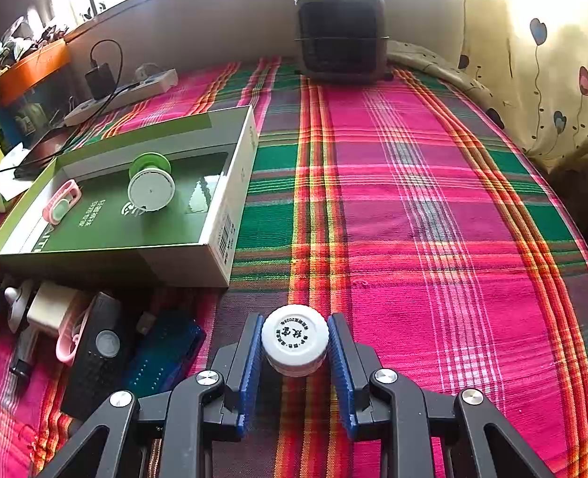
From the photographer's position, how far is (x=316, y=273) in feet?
0.488

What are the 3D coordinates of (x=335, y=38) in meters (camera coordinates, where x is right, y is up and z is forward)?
(0.051, 0.247, 0.292)

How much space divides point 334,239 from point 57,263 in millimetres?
177

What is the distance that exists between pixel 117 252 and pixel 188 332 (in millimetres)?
54

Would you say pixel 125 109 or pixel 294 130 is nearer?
pixel 294 130

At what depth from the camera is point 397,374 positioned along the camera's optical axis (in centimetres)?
7.7

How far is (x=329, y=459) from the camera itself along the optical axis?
0.089 meters

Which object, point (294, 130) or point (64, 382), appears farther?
point (294, 130)

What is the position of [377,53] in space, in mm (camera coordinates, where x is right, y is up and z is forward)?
(103, 230, 295)

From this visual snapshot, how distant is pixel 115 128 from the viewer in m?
0.329

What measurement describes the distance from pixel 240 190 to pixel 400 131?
16.0 centimetres

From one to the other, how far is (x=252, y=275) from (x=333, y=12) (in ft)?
1.060

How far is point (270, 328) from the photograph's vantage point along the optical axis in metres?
0.110

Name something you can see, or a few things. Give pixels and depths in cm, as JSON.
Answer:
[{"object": "white round-capped bottle", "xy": [294, 339], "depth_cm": 10.7}]

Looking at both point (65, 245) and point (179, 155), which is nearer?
point (65, 245)

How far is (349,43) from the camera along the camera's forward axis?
0.956ft

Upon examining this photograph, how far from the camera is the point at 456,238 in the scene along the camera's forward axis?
0.505 feet

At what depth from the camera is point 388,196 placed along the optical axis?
18.2 cm
